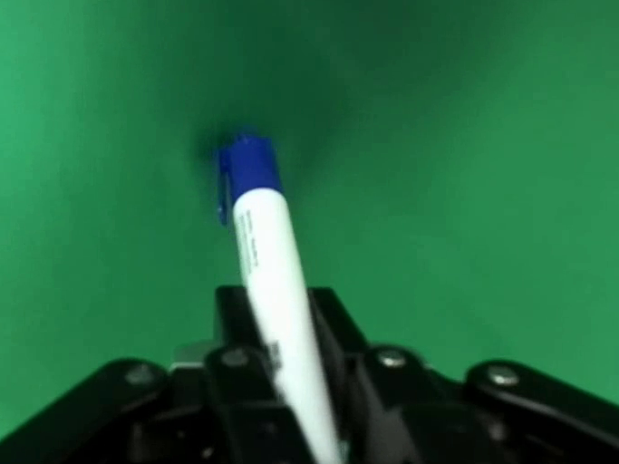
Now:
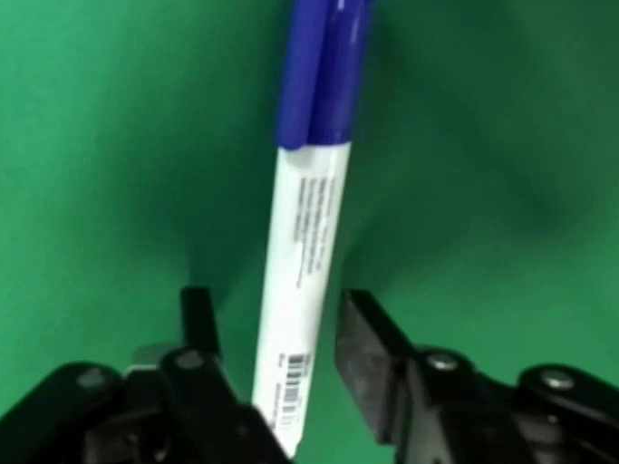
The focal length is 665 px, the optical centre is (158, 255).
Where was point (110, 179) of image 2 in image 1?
[72, 206]
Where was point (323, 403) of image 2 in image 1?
hidden
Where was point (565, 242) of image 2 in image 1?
[402, 229]
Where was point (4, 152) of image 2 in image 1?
out of view
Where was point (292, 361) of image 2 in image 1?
hidden
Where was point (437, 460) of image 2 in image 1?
on the gripper
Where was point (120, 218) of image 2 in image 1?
[82, 236]
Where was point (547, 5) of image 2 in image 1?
[361, 66]
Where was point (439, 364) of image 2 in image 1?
on the gripper
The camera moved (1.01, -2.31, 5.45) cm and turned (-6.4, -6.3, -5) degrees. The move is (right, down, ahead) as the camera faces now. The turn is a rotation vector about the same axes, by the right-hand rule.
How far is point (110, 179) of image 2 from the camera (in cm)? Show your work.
In image 1: (72, 206)
Lens distortion: small
With the camera's turn undone = (72, 206) rotated by (6.4, 6.3, 5) degrees = (153, 127)
Disparity in y = 127 - 179 = -52 px
Pixels from centre = 127 - 255 = -128 px
Depth = (focal length * move down - pixels from centre * move ahead) / disparity = (665 * (-2.31) - (-128) * 5.45) / (-52) = (-1536.15 - (-697.6)) / (-52) = -838.55 / (-52) = 16.1 cm
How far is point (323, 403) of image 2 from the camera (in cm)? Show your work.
In image 1: hidden, so can't triangulate
Estimated depth ≈ 19.8 cm
